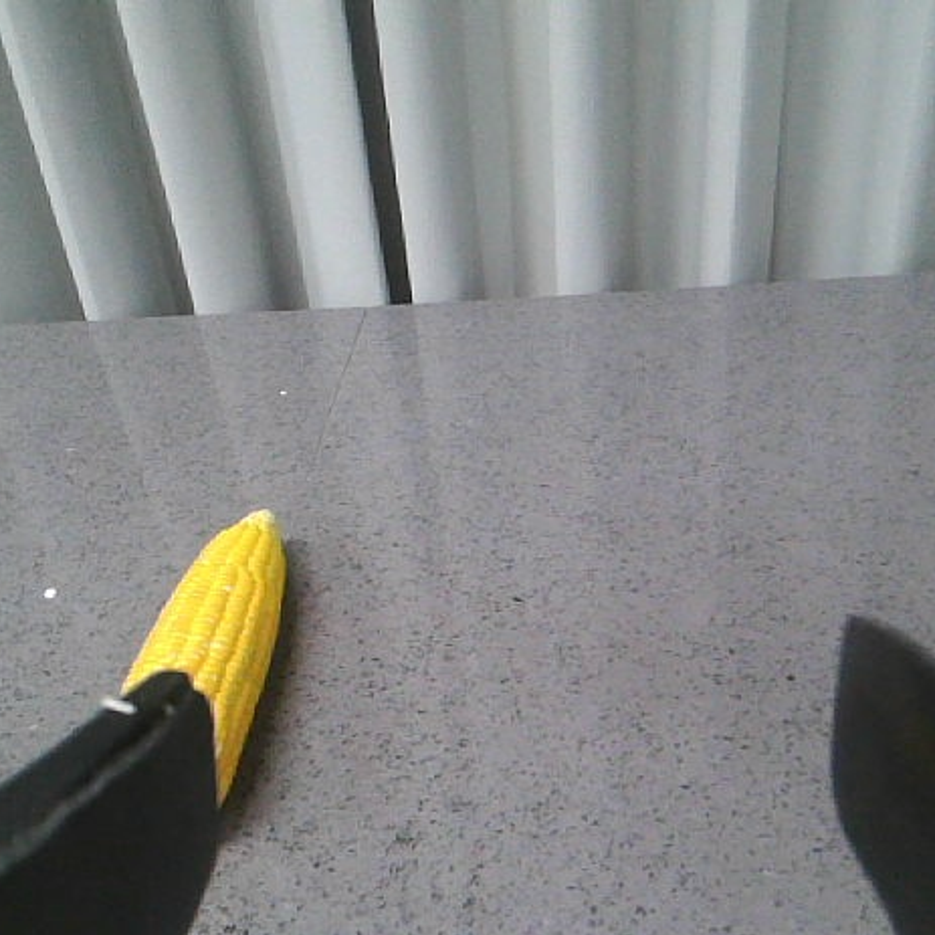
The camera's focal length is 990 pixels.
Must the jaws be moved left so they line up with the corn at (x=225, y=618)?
yep
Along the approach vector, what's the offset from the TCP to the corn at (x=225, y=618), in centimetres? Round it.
25
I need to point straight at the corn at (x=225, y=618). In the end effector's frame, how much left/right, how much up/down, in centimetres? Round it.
left: 12; down: 13
